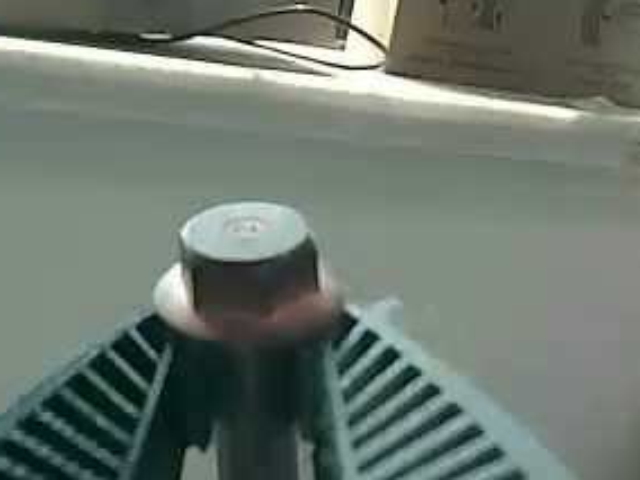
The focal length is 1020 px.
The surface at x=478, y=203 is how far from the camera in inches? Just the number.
22.2

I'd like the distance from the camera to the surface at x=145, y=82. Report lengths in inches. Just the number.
18.0

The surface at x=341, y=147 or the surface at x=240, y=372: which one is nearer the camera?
surface at x=240, y=372

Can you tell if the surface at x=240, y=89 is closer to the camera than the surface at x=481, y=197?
Yes.

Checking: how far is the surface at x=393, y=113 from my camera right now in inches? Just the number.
19.7

